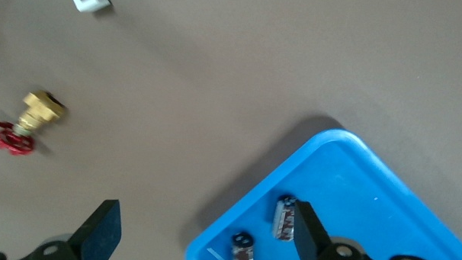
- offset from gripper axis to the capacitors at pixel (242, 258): right 3.1 centimeters and down 14.1 centimeters
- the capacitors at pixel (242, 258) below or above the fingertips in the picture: below
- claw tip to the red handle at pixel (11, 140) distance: 29.7 centimeters
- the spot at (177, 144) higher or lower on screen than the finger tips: higher
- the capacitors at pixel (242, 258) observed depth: 35.7 centimeters
